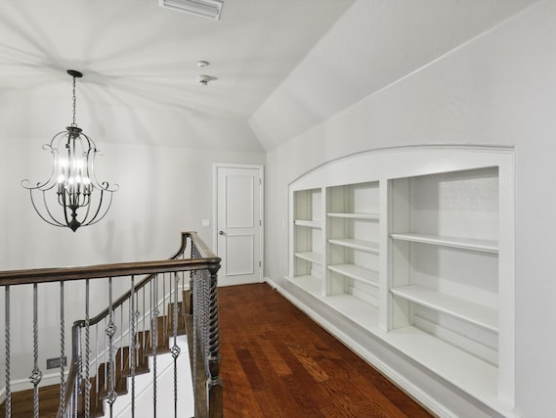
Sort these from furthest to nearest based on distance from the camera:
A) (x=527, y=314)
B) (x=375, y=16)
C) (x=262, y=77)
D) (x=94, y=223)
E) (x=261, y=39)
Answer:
1. (x=94, y=223)
2. (x=262, y=77)
3. (x=261, y=39)
4. (x=375, y=16)
5. (x=527, y=314)

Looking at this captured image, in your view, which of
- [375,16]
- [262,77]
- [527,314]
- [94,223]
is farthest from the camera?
[94,223]

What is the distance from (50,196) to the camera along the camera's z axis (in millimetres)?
4170

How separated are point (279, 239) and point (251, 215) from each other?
0.86m

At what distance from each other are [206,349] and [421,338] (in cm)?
176

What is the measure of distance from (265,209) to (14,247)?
389 centimetres

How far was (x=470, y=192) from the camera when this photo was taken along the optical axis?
2099 millimetres

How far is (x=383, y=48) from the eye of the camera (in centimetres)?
212

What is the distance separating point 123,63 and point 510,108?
10.2 feet

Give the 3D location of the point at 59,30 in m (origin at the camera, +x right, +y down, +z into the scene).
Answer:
(-1.74, -1.41, 2.20)

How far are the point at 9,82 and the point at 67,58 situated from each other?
128 cm

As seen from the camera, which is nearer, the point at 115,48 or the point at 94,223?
the point at 115,48

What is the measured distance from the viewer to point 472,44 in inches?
67.8

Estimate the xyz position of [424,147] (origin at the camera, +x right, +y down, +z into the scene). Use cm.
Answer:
(107, -45, 209)

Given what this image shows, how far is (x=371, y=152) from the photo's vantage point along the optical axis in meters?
2.63

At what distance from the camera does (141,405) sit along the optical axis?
2716 mm

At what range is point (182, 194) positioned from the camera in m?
4.90

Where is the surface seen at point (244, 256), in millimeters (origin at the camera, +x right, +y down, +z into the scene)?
(-629, 899, 5270)

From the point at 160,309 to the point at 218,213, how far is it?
72.7 inches

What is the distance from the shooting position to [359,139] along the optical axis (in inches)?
109

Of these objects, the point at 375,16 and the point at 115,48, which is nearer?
the point at 375,16

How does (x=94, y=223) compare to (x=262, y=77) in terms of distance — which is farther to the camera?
(x=94, y=223)

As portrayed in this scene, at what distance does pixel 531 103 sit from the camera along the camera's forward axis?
1464mm
